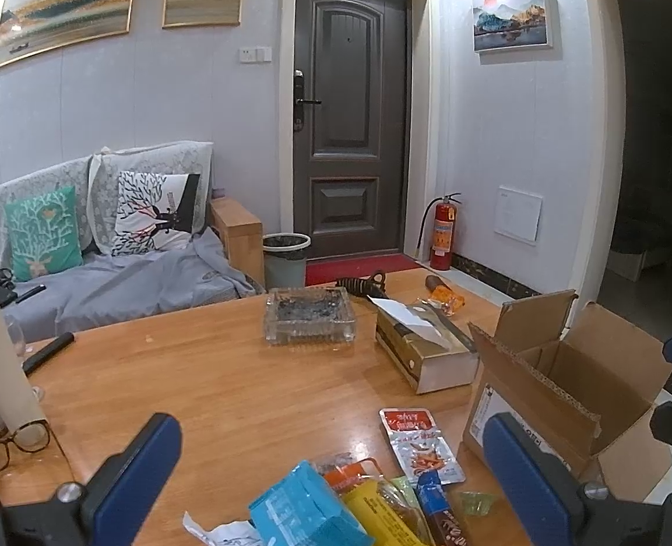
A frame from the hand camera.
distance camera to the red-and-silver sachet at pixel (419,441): 0.35m
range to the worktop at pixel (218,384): 0.46m
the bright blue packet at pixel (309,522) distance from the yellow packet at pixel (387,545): 0.07m
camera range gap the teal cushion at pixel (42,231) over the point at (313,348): 0.59m
